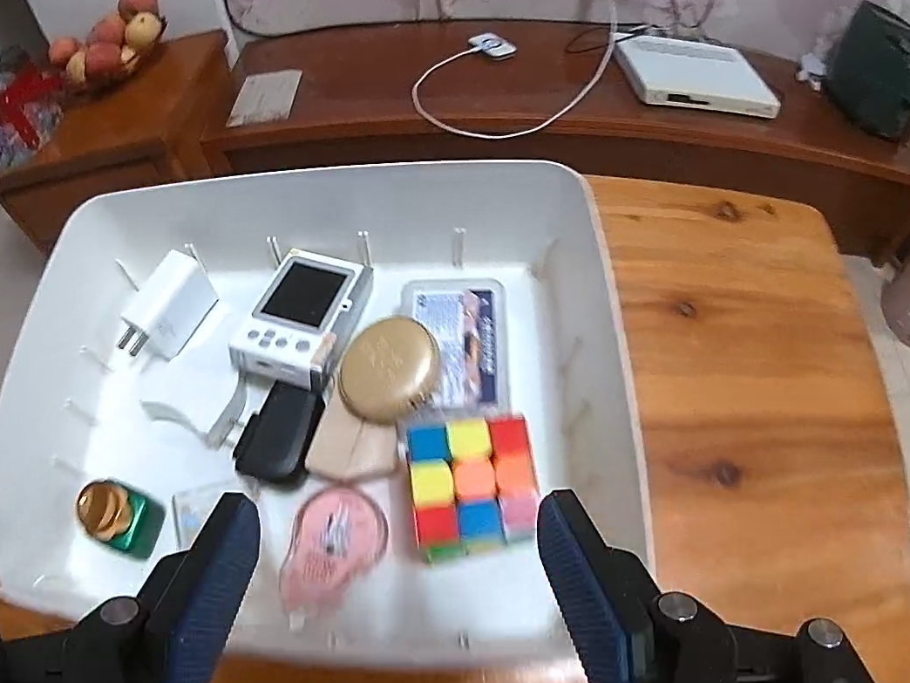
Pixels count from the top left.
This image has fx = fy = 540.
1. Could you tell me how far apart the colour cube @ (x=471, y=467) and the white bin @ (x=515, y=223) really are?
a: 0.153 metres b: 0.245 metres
a
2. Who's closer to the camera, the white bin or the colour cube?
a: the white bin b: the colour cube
b
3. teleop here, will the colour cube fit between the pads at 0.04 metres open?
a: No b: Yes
a
